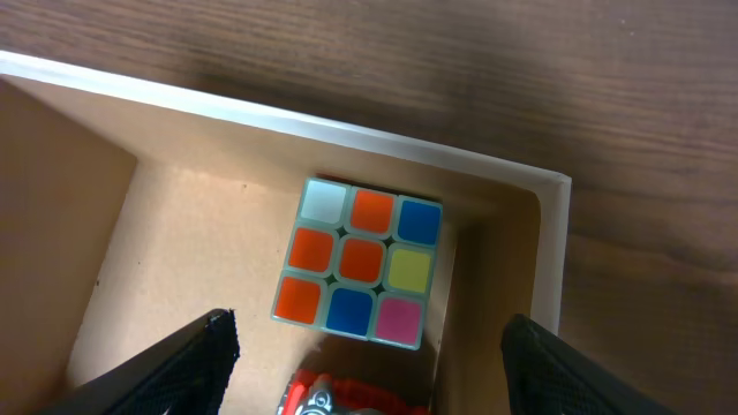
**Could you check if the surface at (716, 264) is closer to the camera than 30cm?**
Yes

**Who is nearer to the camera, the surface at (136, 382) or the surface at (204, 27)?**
surface at (136, 382)

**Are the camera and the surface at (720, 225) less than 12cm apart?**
No

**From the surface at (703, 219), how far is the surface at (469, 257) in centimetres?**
14.9

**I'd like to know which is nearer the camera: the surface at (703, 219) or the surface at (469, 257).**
surface at (469, 257)

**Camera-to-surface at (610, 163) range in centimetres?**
21.5

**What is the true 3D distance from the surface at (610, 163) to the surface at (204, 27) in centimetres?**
25.2

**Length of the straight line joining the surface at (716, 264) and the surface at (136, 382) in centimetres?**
27.4

